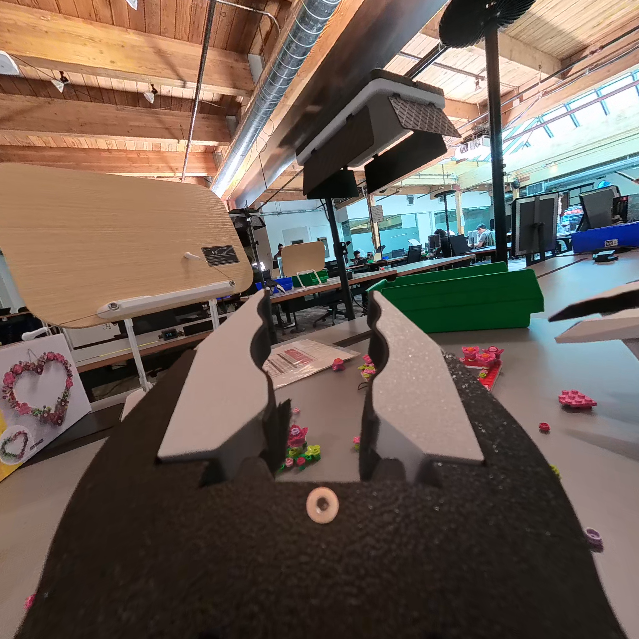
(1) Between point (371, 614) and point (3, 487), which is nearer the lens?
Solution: point (371, 614)
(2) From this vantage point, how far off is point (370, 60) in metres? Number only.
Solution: 2.20
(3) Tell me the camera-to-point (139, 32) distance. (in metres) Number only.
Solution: 2.59
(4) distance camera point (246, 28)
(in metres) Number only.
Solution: 2.78
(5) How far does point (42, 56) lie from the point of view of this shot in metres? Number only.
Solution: 2.28
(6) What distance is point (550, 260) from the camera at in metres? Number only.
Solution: 1.37
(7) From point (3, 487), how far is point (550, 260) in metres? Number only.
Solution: 1.93
